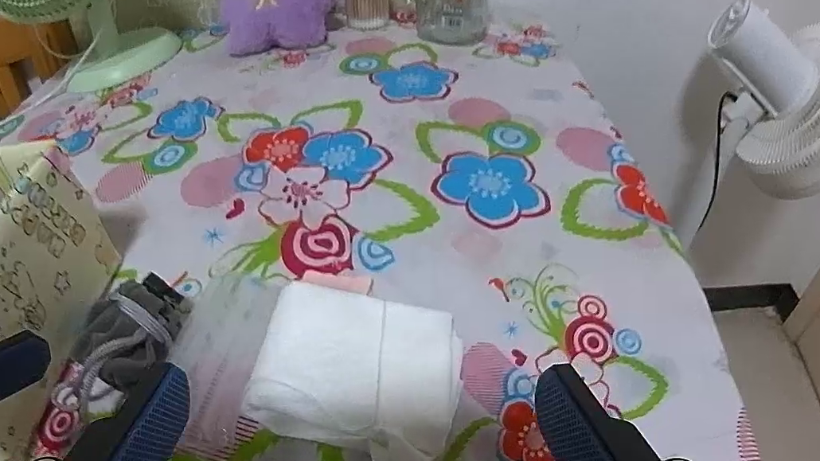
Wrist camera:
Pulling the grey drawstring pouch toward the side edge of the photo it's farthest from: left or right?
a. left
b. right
b
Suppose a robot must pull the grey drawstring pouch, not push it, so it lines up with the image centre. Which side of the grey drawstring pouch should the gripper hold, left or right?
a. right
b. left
a
